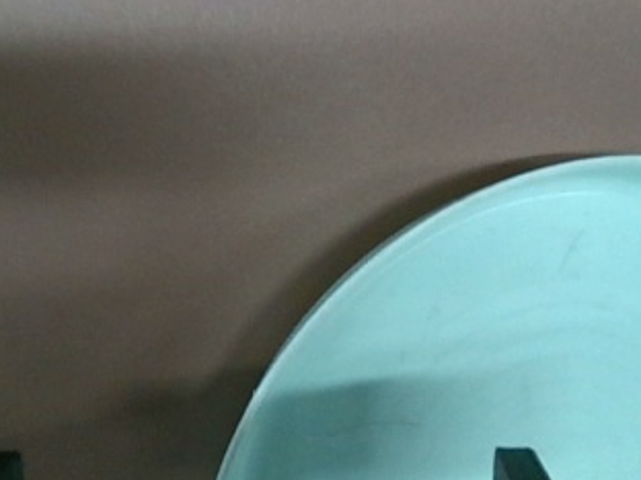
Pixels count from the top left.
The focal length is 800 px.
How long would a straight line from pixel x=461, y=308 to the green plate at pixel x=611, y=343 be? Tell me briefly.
About 44 millimetres.

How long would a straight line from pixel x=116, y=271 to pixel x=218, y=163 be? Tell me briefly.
About 31 millimetres.

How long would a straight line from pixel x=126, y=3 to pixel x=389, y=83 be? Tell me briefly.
About 57 millimetres.

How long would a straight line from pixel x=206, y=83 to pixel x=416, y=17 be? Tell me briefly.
About 47 millimetres.

